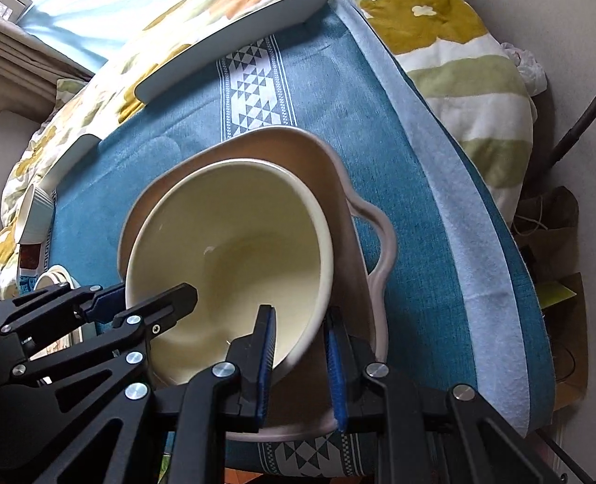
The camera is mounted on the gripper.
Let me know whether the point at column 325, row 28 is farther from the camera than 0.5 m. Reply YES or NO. NO
